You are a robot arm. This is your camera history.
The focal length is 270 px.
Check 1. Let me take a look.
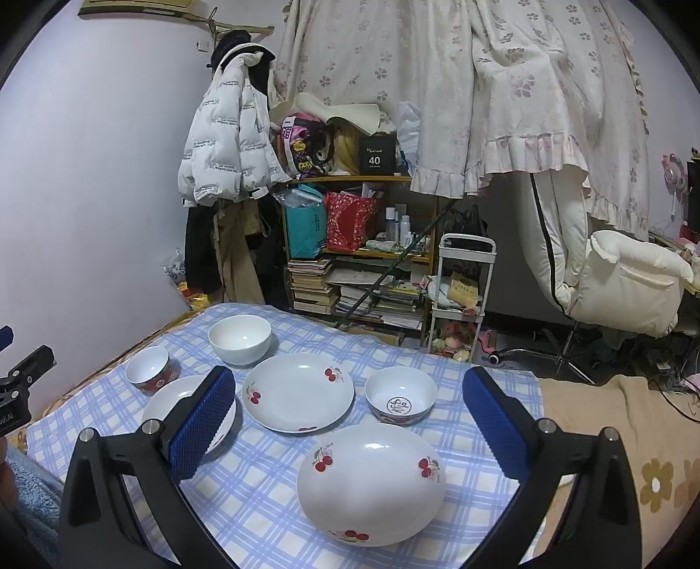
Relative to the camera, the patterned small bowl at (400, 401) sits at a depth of 423 mm.
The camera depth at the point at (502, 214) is 1116 mm.
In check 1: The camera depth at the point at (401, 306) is 1221 mm.
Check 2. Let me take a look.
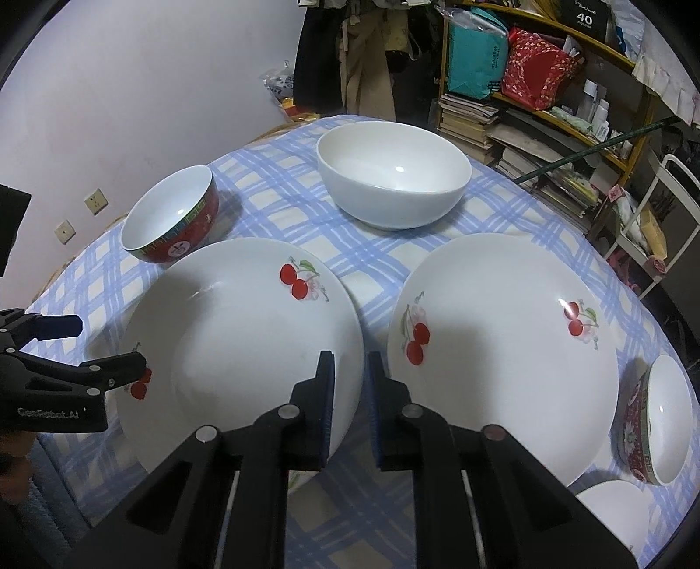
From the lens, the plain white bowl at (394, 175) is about 256 mm away.
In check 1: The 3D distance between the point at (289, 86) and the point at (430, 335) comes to 1412 mm.
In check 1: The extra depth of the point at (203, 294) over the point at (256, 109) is 289 mm.
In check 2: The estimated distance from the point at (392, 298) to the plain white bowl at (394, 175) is 142 mm.
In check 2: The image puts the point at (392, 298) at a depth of 186 mm.
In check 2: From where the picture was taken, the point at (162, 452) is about 122 mm away.
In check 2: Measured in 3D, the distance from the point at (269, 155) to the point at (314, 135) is 91 mm.
